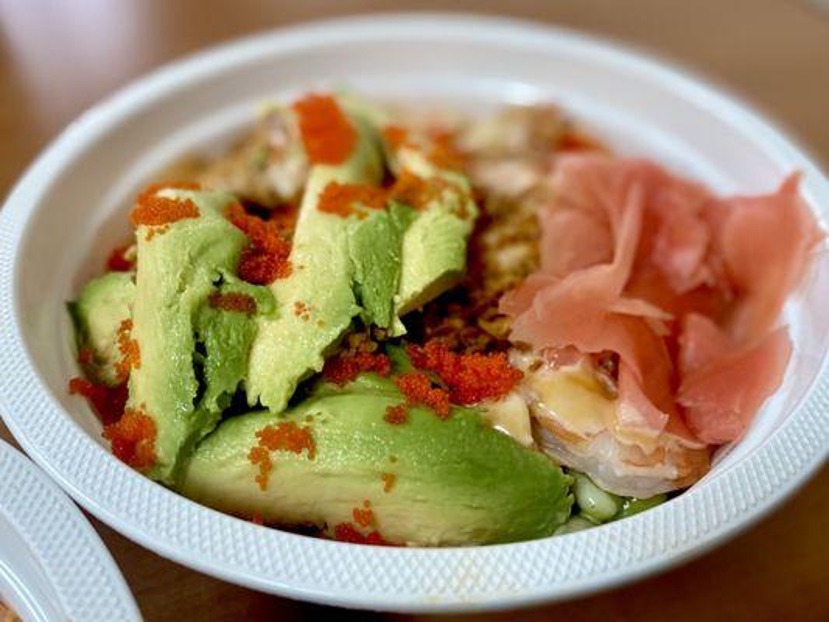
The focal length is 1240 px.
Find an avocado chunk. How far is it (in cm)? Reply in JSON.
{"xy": [374, 456], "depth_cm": 21.7}
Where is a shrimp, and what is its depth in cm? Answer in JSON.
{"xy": [599, 433], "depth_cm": 23.0}
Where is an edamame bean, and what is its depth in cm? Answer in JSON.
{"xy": [640, 504], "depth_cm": 22.9}
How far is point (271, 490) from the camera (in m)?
0.218
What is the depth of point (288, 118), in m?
0.280
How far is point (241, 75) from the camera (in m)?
0.301
